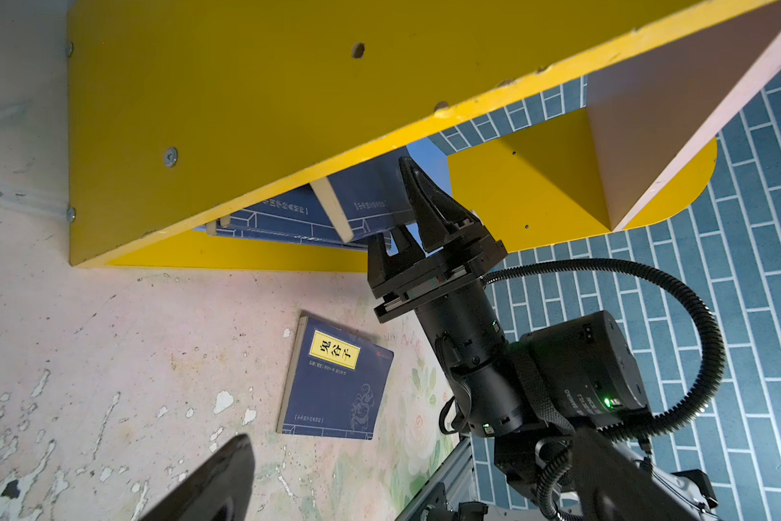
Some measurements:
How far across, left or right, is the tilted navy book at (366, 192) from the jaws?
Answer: Looks like 2.9 cm left.
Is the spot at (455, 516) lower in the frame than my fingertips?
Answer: Yes.
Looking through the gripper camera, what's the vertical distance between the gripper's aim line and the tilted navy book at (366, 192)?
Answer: It's 2.3 cm up.
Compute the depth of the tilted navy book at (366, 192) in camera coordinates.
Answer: Approximately 22.7 cm.
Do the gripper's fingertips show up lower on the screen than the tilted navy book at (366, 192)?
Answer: Yes.
